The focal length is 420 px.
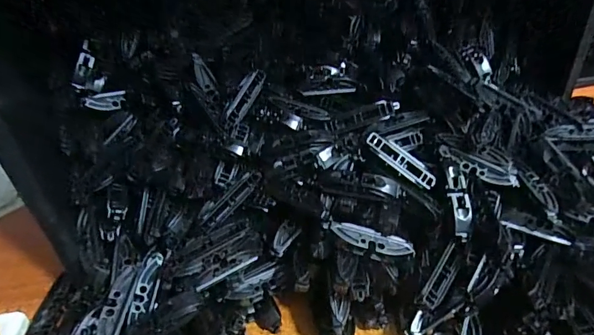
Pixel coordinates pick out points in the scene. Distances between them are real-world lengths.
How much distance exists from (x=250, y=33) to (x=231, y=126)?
0.137 m

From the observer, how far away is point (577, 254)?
36.3 cm

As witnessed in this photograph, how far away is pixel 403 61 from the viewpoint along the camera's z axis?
1.537 feet

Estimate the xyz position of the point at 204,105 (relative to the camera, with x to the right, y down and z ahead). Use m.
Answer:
(-0.098, -0.066, 0.445)

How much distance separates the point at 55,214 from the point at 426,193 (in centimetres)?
34.5

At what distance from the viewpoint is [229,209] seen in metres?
0.398

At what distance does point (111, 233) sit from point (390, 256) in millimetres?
274

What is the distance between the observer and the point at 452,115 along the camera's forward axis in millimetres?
447

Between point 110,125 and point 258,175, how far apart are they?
18.2 cm

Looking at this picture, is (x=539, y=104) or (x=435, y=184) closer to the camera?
(x=435, y=184)

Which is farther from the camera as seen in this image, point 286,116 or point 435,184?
point 286,116

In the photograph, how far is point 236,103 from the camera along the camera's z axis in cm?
44.5

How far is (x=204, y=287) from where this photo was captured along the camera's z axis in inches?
14.09

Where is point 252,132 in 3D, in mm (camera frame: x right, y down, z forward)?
(-47, -38, 448)

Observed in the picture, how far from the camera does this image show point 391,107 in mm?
441

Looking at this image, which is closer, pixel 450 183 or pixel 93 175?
pixel 450 183

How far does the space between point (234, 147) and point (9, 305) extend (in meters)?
0.296

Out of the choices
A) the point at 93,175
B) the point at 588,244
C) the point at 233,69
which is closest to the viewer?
the point at 588,244

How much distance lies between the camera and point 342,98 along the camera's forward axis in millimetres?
479

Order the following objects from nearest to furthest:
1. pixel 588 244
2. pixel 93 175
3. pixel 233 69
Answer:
pixel 588 244 < pixel 93 175 < pixel 233 69

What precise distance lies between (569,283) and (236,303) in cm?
29.1

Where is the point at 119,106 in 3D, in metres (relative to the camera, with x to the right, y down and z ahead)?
(-0.196, -0.068, 0.463)

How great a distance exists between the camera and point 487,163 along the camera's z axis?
40.5cm
